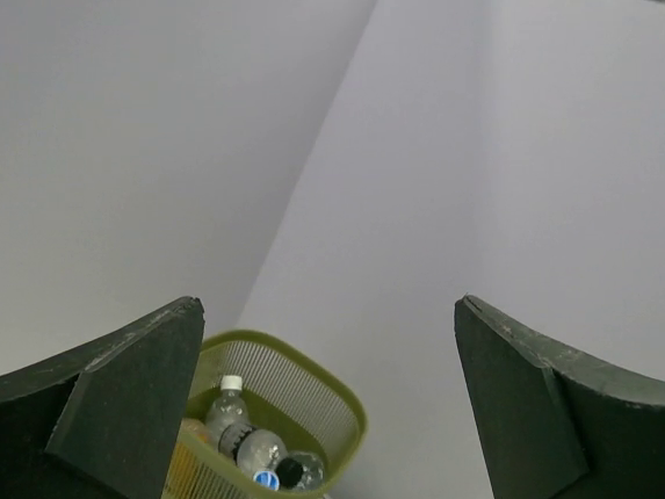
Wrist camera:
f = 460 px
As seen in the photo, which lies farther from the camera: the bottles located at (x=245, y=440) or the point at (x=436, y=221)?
The point at (x=436, y=221).
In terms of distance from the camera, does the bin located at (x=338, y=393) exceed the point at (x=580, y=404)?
Yes.
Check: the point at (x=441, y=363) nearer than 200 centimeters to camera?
Yes.
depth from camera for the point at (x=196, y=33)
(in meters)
0.605 meters.
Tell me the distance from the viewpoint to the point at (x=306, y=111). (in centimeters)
81.8 centimeters.
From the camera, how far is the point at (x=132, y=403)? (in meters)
0.105 meters.
